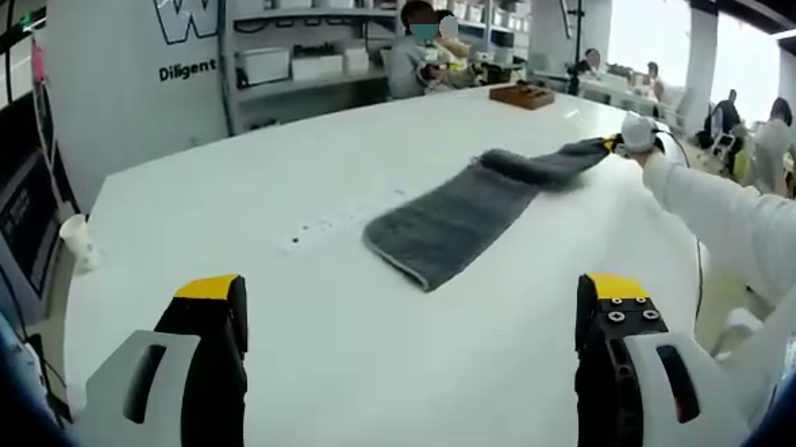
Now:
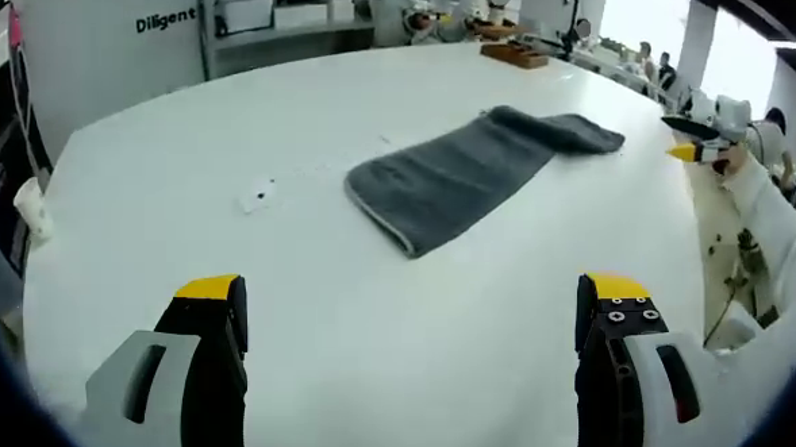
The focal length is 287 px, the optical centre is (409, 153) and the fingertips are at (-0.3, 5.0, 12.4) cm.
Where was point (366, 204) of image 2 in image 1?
[383, 251]
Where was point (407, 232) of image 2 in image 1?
[422, 271]
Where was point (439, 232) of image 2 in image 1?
[448, 268]
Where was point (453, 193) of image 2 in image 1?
[456, 235]
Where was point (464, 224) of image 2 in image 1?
[467, 260]
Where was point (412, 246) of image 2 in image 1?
[427, 282]
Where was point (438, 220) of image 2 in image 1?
[448, 259]
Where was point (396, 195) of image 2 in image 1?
[408, 241]
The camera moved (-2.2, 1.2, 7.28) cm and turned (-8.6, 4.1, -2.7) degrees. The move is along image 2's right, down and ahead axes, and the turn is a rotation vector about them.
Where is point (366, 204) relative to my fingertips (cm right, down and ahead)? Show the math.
In image 1: (383, 251)
Lens distortion: small
Corrected for the turn = (383, 251) rotated by (8.6, -4.1, 2.7) degrees = (360, 204)
Disparity in x = 360 - 366 = -6 px, too small to triangulate
Depth by eye ≈ 33.3 cm
Right of the camera = (x - centre x) · depth / focal length = (366 - 409) · 33.3 / 287 = -5.0 cm
Down from the camera = (y - centre y) · depth / focal length = (204 - 153) · 33.3 / 287 = 5.9 cm
From the fingertips = (right, down, depth) - fingertips = (-5.0, 5.9, 33.3) - (-0.3, 5.0, 12.4) = (-4.7, 0.9, 20.9) cm
Between the fingers? no
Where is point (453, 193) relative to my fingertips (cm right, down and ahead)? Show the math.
In image 1: (456, 235)
Lens distortion: small
Corrected for the turn = (456, 235) rotated by (8.6, -4.1, 2.7) degrees = (431, 191)
Disparity in x = 431 - 453 = -22 px
Pixels from centre = 431 - 409 = 22 px
Depth = (focal length · move right - pixels from centre · move ahead) / disparity = (287 · (-2.2) - 22 · 7.28) / (-22) = (-631.4 - 160.16) / (-22) = -791.56 / (-22) = 36.0 cm
Right of the camera = (x - centre x) · depth / focal length = (453 - 409) · 36.0 / 287 = 5.5 cm
Down from the camera = (y - centre y) · depth / focal length = (193 - 153) · 36.0 / 287 = 5.0 cm
From the fingertips = (right, down, depth) - fingertips = (5.5, 5.0, 36.0) - (-0.3, 5.0, 12.4) = (5.8, 0.0, 23.6) cm
Between the fingers? no
